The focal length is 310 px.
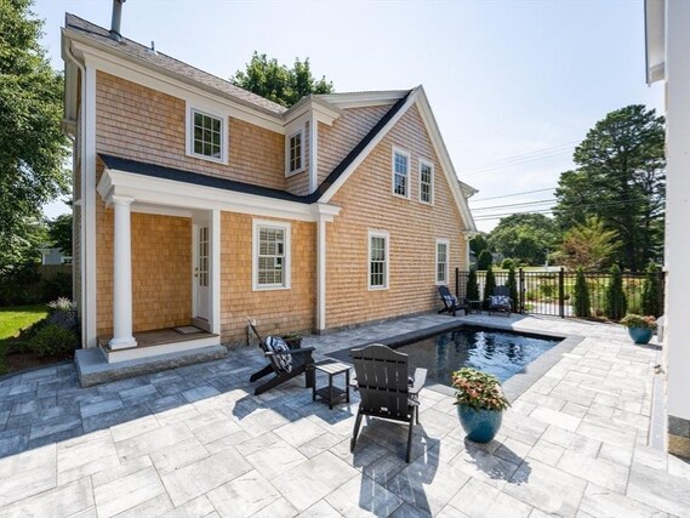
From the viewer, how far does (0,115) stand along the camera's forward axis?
30.2 ft

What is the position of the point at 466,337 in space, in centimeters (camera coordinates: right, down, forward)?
(350, 229, 916)

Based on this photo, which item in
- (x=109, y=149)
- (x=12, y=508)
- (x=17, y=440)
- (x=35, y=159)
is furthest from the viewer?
(x=35, y=159)

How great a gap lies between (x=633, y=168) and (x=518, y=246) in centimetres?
2689

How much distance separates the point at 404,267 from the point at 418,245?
1248 millimetres

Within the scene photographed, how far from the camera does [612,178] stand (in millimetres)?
31166

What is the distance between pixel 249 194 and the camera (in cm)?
692

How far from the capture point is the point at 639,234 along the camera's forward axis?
30120 millimetres

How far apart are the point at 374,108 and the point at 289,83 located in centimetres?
1445

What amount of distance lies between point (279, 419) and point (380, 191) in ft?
26.2

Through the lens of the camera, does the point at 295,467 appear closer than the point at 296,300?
Yes

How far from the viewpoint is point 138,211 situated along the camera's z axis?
6.91m

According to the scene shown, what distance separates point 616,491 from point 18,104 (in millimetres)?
16086

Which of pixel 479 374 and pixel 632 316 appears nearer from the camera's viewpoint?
pixel 479 374

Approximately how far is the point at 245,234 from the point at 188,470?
5054 millimetres

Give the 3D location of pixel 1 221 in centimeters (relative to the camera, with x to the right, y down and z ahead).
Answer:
(-1208, -132, 1021)

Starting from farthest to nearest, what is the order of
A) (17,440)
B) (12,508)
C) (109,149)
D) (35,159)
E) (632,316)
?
(35,159) → (632,316) → (109,149) → (17,440) → (12,508)

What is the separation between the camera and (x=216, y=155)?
8.16 m

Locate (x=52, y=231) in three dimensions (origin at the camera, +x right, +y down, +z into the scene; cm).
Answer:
(-1736, -166, 1738)

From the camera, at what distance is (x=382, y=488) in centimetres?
265

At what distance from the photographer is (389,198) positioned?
10.7 meters

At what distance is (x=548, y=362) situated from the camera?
20.3ft

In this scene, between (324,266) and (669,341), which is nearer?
(669,341)
